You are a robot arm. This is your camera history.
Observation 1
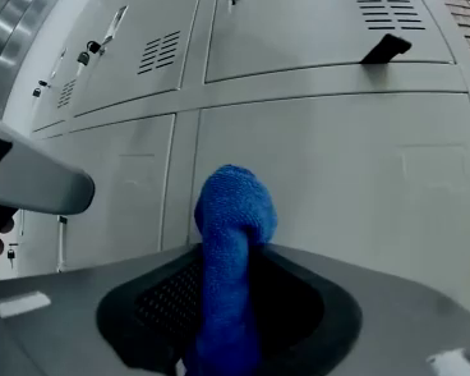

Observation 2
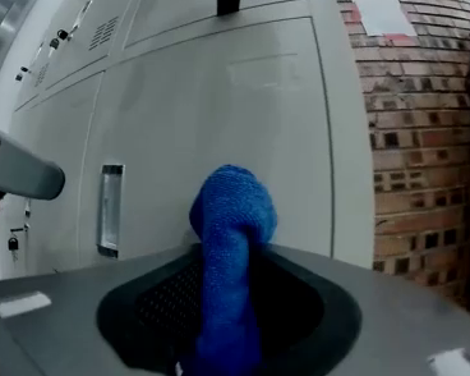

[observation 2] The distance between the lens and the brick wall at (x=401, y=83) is 44.1 centimeters.
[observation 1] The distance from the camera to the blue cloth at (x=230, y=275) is 8.7 centimeters.
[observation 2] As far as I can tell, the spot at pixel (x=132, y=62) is 20.6 centimeters from the camera.
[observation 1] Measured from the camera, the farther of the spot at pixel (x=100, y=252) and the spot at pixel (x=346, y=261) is the spot at pixel (x=100, y=252).
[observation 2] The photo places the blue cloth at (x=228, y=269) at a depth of 8.6 centimeters.
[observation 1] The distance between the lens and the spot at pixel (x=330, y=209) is 13.8 centimeters.
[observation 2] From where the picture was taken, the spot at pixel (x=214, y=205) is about 9.4 centimeters away.
